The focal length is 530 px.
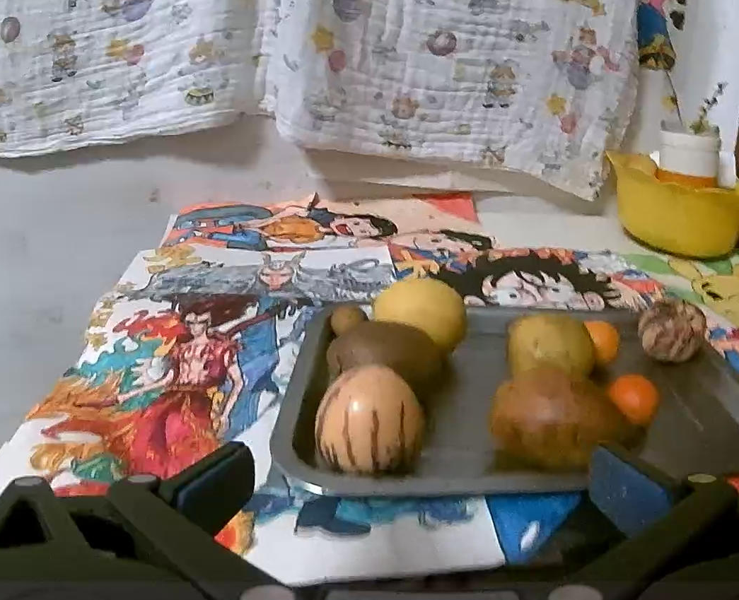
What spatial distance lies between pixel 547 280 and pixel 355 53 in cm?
32.9

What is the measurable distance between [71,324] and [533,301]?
64.4cm

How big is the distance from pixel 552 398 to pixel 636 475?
0.136 m

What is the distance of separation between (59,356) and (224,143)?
0.423 meters

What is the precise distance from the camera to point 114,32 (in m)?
0.529

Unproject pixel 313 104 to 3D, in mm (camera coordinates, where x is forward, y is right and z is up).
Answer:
(545, -64, 213)

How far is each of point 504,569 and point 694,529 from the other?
15.5 cm

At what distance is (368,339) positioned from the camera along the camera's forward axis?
11.51 inches

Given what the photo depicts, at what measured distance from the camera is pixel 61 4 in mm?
496

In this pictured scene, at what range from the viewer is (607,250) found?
0.569 m

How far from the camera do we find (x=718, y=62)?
1.973 feet

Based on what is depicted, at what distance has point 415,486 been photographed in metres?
0.226

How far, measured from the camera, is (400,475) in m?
0.238

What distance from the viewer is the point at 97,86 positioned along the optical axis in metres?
0.554

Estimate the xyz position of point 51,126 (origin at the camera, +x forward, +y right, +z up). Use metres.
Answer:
(0.564, -0.418, 0.225)

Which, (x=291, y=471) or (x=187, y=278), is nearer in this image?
(x=291, y=471)

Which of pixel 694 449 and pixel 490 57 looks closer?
pixel 694 449

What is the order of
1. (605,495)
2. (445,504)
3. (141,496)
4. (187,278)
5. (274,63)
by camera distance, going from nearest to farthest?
1. (141,496)
2. (605,495)
3. (445,504)
4. (187,278)
5. (274,63)

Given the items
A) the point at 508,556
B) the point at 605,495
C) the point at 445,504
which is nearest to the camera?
the point at 605,495

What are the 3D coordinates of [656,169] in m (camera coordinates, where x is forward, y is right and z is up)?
(0.580, 0.360, 0.170)

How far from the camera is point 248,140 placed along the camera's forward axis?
0.622 m

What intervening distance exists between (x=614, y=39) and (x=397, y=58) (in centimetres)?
28.2

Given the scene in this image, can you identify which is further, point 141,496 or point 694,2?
point 694,2
